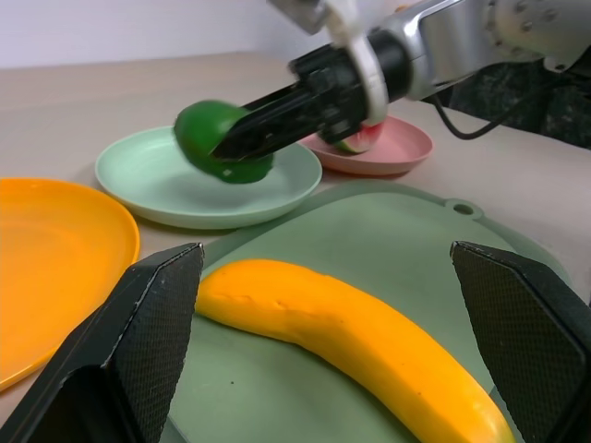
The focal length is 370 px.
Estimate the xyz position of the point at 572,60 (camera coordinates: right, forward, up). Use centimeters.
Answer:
(17.5, 22.8, 10.3)

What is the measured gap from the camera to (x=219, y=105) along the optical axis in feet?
0.79

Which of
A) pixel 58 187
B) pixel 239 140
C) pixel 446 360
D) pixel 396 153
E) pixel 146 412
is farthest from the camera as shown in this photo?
pixel 396 153

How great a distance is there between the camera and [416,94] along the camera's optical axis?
0.26 m

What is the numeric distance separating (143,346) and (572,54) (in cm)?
28.6

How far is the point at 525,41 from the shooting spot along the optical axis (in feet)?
0.74

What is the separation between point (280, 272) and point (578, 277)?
0.787ft

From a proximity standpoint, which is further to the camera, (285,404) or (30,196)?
(30,196)

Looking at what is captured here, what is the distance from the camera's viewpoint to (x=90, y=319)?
0.209 feet

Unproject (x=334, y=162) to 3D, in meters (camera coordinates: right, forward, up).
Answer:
(0.041, 0.383, 0.063)

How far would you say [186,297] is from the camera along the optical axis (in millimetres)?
88

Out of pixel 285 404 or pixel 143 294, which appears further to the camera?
pixel 285 404

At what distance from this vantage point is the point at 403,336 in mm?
167

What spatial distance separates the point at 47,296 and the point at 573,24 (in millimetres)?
346

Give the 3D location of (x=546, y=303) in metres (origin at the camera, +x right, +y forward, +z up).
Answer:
(0.045, 0.065, -0.014)

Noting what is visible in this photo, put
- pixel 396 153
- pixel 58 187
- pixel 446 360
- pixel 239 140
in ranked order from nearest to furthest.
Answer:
pixel 446 360
pixel 239 140
pixel 58 187
pixel 396 153

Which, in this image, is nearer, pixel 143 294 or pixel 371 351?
pixel 143 294

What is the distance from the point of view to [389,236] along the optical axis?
0.978ft

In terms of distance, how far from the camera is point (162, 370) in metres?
0.07

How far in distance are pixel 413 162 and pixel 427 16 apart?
18.0 centimetres

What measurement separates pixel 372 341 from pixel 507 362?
9.3 centimetres

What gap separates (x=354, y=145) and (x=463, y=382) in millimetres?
301

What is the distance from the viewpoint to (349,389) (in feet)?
0.59
